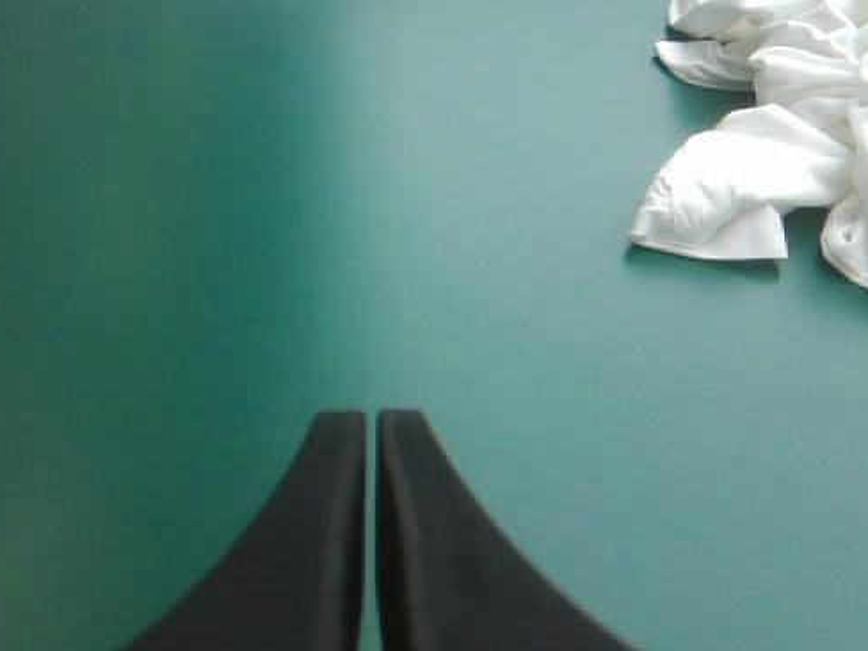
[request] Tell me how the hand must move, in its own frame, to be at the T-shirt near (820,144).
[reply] 24.0 centimetres to the right, 4.7 centimetres down, 35.3 centimetres forward.
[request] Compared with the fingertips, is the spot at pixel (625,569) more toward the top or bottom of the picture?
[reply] Bottom.
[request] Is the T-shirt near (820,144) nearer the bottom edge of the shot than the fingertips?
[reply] No.
